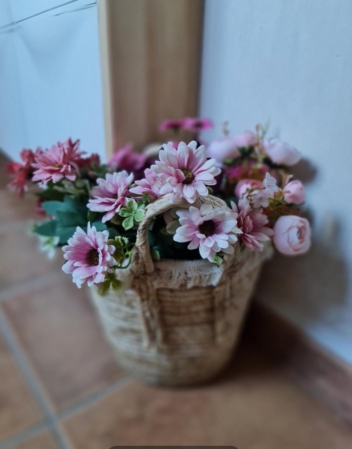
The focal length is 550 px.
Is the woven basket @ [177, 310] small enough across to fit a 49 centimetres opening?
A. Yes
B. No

A

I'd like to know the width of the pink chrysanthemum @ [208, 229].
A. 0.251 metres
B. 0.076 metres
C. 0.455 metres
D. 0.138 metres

B

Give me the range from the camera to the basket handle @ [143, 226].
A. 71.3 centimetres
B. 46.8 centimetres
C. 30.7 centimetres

A

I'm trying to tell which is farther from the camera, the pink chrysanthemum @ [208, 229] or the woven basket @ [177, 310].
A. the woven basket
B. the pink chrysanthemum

A

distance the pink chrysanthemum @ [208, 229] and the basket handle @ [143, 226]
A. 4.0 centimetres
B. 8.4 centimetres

B

